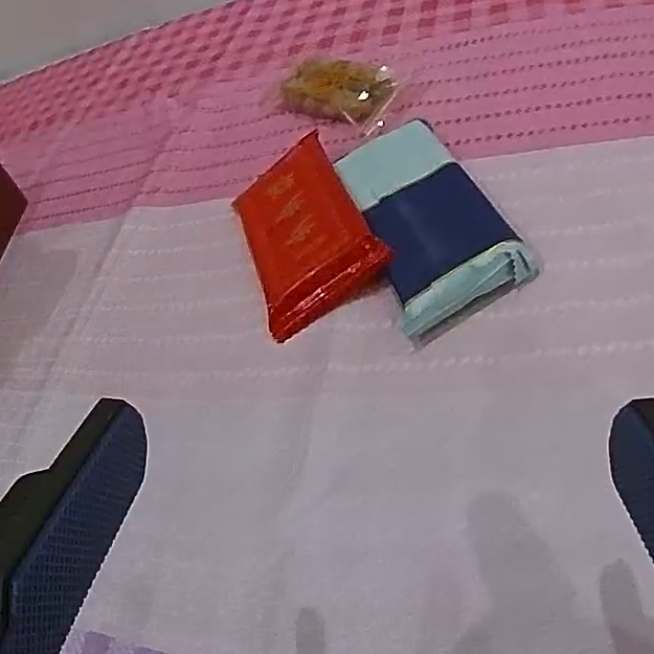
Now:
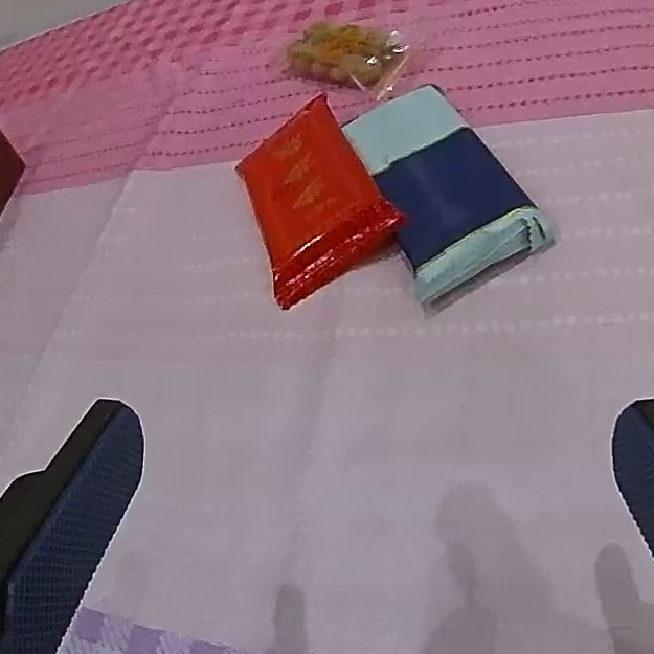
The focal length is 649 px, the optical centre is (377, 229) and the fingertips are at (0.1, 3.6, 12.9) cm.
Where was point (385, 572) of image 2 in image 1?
[375, 596]
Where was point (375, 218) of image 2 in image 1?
[364, 253]
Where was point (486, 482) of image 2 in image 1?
[466, 511]
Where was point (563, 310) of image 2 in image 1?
[545, 341]
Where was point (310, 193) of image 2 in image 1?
[302, 230]
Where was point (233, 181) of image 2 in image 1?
[229, 218]
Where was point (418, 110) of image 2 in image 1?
[406, 145]
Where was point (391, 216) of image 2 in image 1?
[381, 251]
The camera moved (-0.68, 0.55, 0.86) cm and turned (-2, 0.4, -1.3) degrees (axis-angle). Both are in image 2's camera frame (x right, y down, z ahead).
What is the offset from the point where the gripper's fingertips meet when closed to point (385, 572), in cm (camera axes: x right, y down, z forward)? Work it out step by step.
Same point in image 1: (375, 596)
Lens distortion: too large to triangulate
Depth ≈ 17.9 cm
Right of the camera ≈ 0.2 cm
Down from the camera ≈ 10.6 cm
From the fingertips = (right, down, depth) - fingertips = (0.2, 10.6, 17.9) - (0.1, 3.6, 12.9) = (0.1, 7.0, 5.0) cm
Is that point where the fingertips would close? no
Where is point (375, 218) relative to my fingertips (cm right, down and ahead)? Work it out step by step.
Same point in image 1: (364, 253)
Lens distortion: small
Without the rotation = (364, 253) rotated by (2, -0.4, 1.3) degrees = (359, 230)
Parallax in x = 359 - 375 = -16 px
Pixels from centre = 359 - 377 = -18 px
Depth = (focal length × move right - pixels from centre × move ahead) / parallax = (649 × (-0.68) - (-18) × 0.86) / (-16) = (-441.32 - (-15.48)) / (-16) = -425.84 / (-16) = 26.6 cm
Right of the camera = (x - centre x) × depth / focal length = (375 - 377) × 26.6 / 649 = -0.1 cm
Down from the camera = (y - centre y) × depth / focal length = (218 - 229) × 26.6 / 649 = -0.5 cm
From the fingertips = (right, down, depth) - fingertips = (-0.1, -0.5, 26.6) - (0.1, 3.6, 12.9) = (-0.2, -4.1, 13.7) cm
Is that point where the fingertips would close? no
